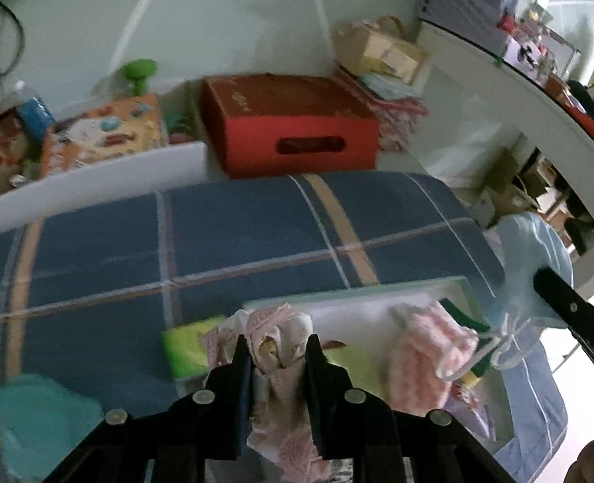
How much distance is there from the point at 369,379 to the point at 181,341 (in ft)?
0.56

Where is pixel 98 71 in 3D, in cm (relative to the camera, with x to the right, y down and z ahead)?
(-41.2, -38.7, 42.2)

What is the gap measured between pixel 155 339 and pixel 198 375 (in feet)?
0.20

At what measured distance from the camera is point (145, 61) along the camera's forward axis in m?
0.44

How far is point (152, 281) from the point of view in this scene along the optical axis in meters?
0.27

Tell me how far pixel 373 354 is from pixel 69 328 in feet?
1.06

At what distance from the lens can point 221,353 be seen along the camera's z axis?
0.379 ft

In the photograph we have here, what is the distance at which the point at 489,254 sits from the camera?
41.9 centimetres

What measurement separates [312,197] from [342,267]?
0.392 feet

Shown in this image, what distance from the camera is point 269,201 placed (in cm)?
38.3

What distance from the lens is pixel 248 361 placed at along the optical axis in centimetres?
9.5

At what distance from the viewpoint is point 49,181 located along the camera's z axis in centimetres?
28.6

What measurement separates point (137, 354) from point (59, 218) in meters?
0.24

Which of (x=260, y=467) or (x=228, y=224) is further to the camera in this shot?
(x=228, y=224)

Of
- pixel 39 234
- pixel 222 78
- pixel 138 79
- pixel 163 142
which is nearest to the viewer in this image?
pixel 39 234

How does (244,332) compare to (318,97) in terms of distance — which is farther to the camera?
(318,97)

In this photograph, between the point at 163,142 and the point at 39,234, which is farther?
the point at 163,142

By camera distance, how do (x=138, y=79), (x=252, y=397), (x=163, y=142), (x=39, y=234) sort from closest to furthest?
(x=252, y=397) < (x=39, y=234) < (x=163, y=142) < (x=138, y=79)

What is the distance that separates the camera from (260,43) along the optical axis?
54.4 cm

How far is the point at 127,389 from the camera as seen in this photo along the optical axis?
0.20 m

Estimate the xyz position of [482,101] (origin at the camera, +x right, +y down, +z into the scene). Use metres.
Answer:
(0.810, -0.627, 0.932)

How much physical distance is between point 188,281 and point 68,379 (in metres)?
0.17

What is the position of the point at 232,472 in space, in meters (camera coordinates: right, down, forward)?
(-0.051, 0.194, 0.177)
